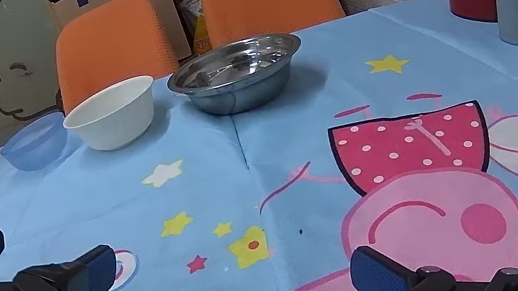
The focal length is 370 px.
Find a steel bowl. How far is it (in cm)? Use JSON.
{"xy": [223, 86], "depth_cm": 32.1}
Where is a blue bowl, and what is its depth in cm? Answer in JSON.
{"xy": [40, 141], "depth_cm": 39.0}
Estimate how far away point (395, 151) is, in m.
0.231
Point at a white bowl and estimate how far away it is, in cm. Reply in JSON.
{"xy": [119, 112], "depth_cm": 34.9}
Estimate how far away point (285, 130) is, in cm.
30.2
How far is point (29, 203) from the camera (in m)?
0.350
